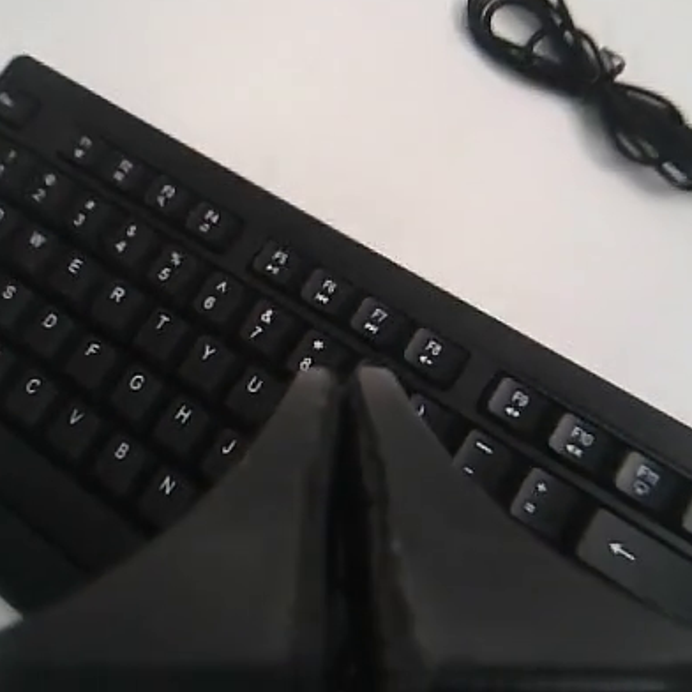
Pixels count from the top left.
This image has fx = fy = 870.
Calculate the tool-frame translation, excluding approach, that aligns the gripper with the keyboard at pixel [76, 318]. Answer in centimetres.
8.4 to the left, then 5.2 down
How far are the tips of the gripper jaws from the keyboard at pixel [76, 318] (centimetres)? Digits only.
18.7
